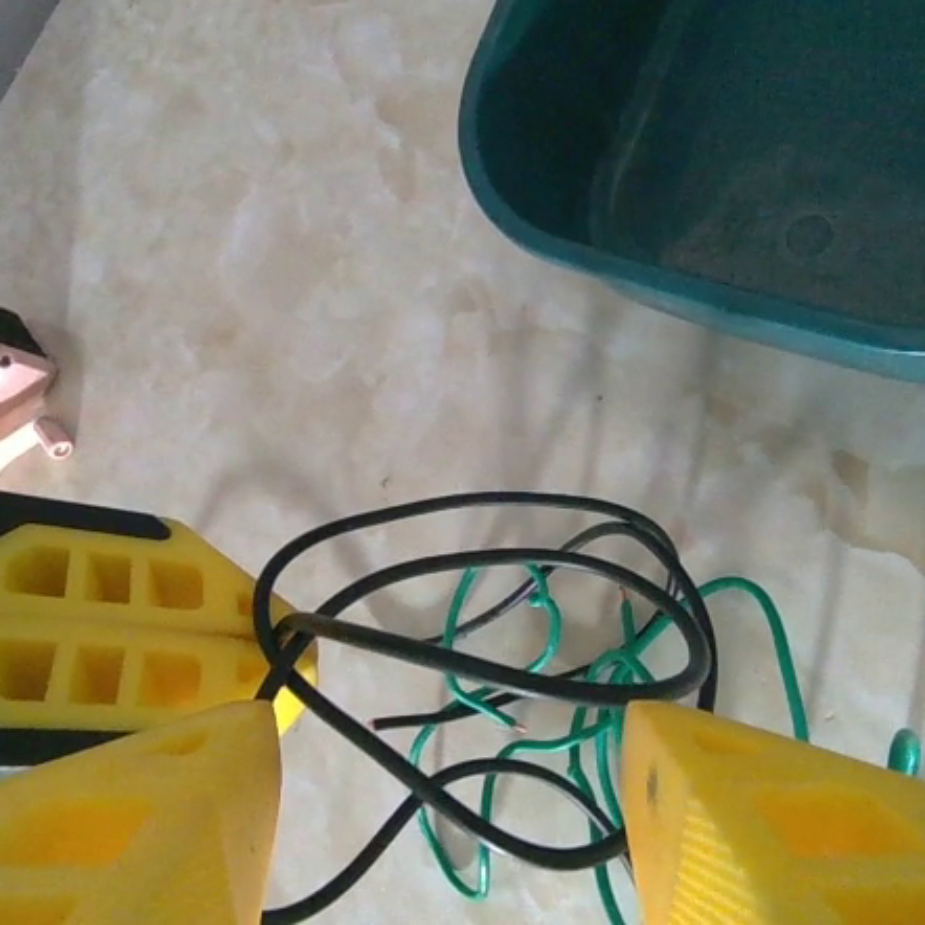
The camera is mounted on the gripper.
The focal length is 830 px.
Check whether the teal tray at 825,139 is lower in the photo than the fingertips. No.
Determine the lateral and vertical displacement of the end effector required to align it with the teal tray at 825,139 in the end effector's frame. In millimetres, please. 106 mm to the right and 47 mm up.
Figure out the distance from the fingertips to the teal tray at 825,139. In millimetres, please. 208 mm.
